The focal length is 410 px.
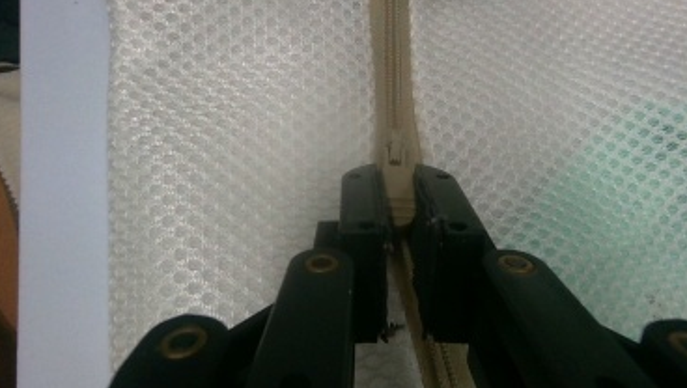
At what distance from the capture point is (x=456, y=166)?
11.7cm

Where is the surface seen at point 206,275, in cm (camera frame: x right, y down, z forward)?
(-3.6, 2.1, 10.7)

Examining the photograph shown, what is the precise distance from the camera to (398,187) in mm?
97

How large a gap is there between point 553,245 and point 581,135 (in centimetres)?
3.6

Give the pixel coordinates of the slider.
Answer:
(398, 157)

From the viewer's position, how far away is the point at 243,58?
0.12 m

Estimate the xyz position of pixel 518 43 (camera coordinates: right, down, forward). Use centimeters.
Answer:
(5.7, -4.9, 12.9)

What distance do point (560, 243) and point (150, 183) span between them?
0.12m

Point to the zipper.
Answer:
[391, 71]

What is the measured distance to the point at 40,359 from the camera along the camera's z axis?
0.10m

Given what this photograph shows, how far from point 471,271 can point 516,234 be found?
2.18 inches

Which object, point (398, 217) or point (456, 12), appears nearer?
point (398, 217)

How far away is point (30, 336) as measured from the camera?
0.346 feet

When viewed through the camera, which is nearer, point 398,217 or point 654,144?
point 398,217

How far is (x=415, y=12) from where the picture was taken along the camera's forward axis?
4.91 inches

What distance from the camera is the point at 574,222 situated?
0.12 meters

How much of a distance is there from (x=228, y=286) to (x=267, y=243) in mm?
15

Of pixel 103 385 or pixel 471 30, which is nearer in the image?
pixel 103 385

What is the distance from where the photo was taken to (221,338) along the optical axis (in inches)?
2.19
